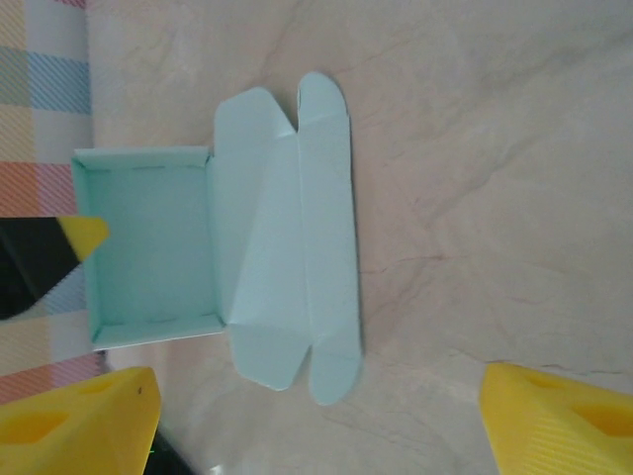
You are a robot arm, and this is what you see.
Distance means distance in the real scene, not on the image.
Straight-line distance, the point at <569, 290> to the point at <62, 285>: 760 mm.
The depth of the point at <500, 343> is 175 mm.
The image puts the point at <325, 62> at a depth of 239 mm.
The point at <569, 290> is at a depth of 153 mm.
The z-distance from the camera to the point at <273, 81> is 279 mm.
